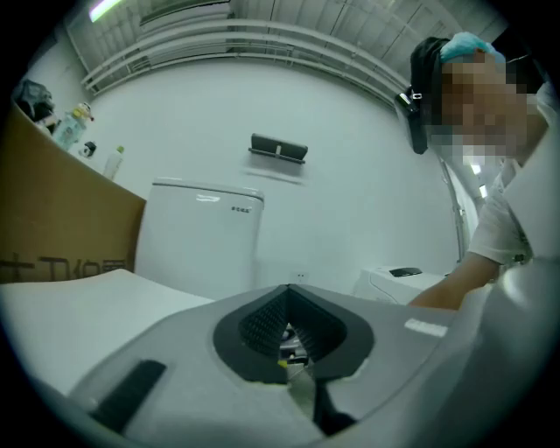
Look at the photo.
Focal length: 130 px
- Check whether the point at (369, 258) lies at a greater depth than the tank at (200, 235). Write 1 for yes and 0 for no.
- 1
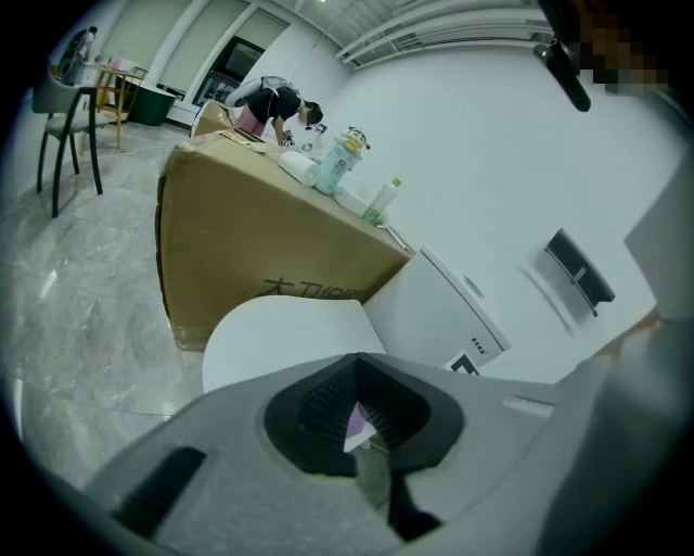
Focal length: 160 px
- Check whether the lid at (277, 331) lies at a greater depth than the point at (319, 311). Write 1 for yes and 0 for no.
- 0
